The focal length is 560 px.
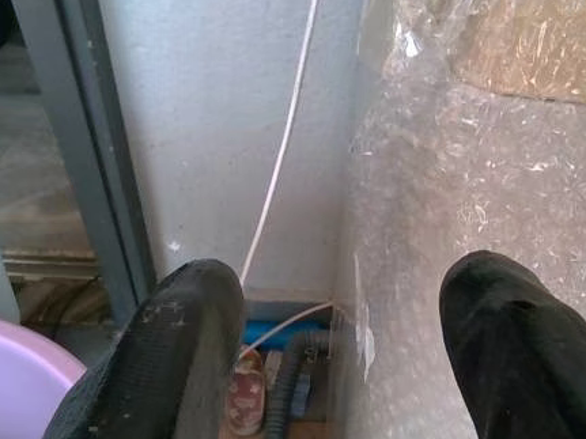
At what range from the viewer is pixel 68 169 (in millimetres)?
805

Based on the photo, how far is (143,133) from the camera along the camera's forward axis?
0.83 meters

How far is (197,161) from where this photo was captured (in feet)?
2.79

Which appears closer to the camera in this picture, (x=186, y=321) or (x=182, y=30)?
(x=186, y=321)

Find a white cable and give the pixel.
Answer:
(287,133)

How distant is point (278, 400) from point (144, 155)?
0.44 metres

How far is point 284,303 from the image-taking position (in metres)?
0.97

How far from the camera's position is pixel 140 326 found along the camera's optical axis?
7.2 centimetres

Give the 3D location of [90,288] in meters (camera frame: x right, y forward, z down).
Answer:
(-0.379, 1.040, 0.132)

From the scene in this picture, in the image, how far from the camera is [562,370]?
0.06 meters

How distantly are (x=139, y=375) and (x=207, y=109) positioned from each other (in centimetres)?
76.3

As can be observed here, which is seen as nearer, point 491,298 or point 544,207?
point 491,298

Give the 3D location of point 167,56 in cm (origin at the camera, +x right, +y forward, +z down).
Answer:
(-16.5, 75.3, -21.5)

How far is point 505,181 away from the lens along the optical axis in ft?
0.55

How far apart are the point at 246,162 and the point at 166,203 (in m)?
0.15

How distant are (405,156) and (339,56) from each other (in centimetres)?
57.3

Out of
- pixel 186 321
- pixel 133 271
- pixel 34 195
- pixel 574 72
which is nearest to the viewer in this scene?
pixel 186 321

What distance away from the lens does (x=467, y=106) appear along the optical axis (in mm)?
161
